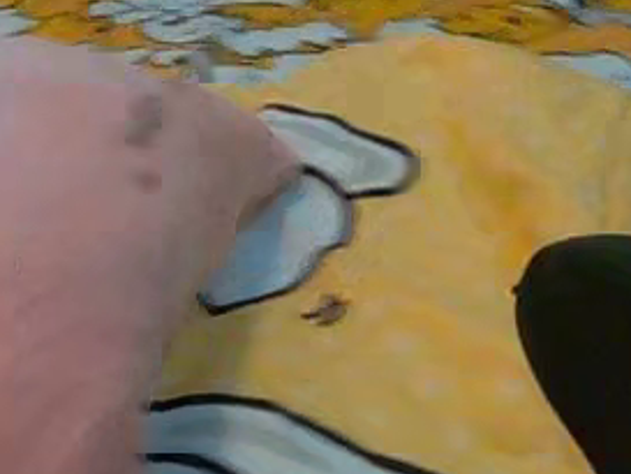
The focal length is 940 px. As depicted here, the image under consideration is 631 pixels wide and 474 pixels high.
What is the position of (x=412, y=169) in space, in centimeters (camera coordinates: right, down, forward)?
(4.7, -3.4, 47.8)

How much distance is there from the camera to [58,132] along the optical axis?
1.069 feet

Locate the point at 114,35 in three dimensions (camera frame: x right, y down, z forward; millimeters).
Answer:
(-194, -194, 880)

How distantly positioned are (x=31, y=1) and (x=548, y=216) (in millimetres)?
785

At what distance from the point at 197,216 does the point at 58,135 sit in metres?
0.06

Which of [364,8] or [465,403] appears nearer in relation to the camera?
[465,403]

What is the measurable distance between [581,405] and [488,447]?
9.60 inches

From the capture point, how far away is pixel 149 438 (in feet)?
1.08

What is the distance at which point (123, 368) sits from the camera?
0.882ft

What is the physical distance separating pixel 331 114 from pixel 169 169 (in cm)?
18.5

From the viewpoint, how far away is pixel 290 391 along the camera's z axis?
1.169ft

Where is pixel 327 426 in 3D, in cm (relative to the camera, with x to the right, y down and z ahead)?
(0.3, 6.7, 34.2)

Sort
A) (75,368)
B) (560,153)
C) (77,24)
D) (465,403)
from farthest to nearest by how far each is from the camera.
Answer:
(77,24), (560,153), (465,403), (75,368)

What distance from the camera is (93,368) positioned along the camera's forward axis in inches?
10.12

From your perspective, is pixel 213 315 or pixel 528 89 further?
pixel 528 89

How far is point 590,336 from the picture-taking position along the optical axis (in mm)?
99

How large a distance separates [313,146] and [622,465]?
0.41 meters

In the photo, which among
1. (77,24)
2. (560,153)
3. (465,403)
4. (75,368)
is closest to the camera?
(75,368)

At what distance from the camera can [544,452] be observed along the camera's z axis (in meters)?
0.34

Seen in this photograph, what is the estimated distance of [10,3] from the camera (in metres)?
1.03

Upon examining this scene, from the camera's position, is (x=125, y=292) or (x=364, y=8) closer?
(x=125, y=292)

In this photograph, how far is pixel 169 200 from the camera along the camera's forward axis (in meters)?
0.34

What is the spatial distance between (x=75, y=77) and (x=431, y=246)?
175 mm
